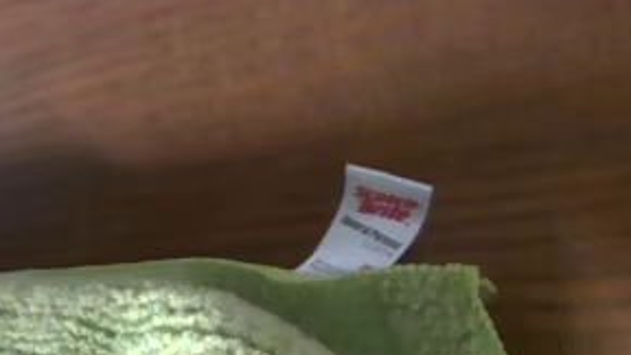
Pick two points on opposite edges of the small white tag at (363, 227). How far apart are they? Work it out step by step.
Physical size ≈ 1.9 cm
Endpoints: (336, 215), (405, 248)
Size in pixels = sqrt((405 - 336)^2 + (248 - 215)^2) = 76 px
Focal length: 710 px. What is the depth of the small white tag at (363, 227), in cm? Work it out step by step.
Distance from the camera = focal length * physical size / size in pixels = 710 * 1.9 / 76 = 17.8 cm
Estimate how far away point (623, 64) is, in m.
0.152
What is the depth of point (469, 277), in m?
0.151
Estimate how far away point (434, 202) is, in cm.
16.9
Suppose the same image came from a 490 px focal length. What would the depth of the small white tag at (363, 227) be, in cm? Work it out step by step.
Distance from the camera = focal length * physical size / size in pixels = 490 * 1.9 / 76 = 12.2 cm
